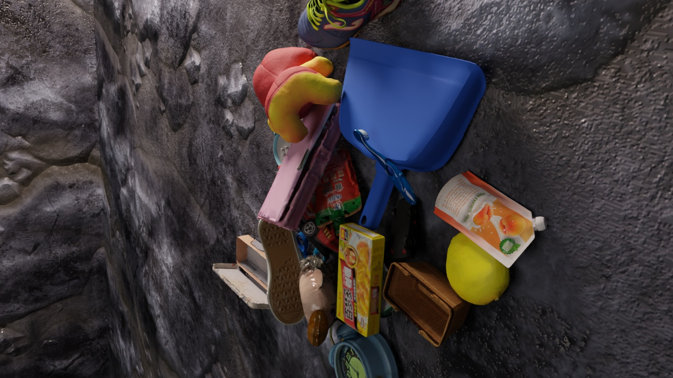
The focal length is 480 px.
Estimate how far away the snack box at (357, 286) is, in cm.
70.6
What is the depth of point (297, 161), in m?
0.756
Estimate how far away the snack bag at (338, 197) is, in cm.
77.6
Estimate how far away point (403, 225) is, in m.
0.667
